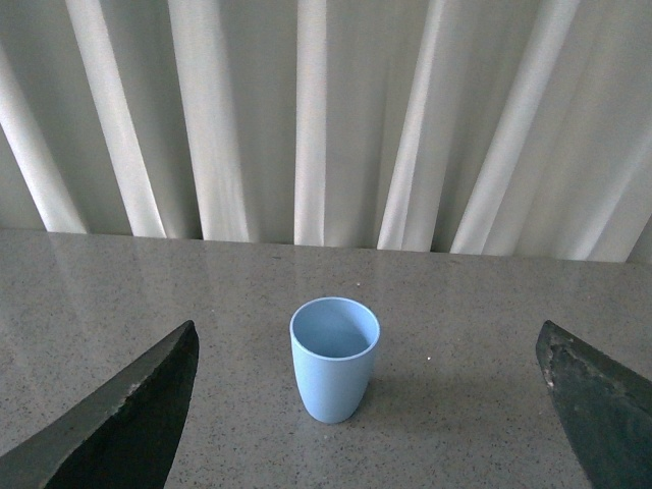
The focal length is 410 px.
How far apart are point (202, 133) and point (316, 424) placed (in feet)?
1.329

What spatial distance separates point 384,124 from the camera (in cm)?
57.9

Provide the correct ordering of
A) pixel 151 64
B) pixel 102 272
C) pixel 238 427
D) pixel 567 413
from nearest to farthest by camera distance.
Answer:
1. pixel 567 413
2. pixel 238 427
3. pixel 151 64
4. pixel 102 272

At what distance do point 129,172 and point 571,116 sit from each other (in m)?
0.631

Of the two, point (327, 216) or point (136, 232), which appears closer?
point (327, 216)

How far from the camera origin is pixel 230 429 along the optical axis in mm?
384

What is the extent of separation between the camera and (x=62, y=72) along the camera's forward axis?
1.853 ft

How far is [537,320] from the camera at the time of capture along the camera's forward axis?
1.732 feet

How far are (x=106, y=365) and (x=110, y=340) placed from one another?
0.039 metres

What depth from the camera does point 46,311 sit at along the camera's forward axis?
1.707 ft

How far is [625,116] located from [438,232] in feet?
0.954

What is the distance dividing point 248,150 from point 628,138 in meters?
0.519

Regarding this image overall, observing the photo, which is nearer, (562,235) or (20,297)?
(20,297)

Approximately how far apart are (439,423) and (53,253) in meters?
0.616

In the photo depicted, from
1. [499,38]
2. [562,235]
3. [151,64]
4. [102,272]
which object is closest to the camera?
[499,38]

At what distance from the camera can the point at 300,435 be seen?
38.1cm

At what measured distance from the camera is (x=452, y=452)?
1.214 ft

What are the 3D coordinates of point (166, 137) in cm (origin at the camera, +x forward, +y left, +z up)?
(59.4, 23.3, 16.6)

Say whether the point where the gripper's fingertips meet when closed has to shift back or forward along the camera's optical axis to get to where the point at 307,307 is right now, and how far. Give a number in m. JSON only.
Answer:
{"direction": "forward", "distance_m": 0.279}

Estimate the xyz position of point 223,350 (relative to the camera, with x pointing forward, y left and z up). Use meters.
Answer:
(0.468, 0.117, -0.116)

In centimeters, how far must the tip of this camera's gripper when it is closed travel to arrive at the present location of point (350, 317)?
29.3

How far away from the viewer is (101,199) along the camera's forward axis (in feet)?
2.246

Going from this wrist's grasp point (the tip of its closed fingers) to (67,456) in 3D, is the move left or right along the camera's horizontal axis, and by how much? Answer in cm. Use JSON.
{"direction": "left", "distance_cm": 4.7}

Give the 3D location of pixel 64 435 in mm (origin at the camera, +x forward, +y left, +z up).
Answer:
(63, 41, -29)

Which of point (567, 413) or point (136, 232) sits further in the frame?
point (136, 232)

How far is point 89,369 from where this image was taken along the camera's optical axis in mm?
441

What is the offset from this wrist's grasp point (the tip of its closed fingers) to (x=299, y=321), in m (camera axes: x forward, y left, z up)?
(0.271, 0.033, -0.044)
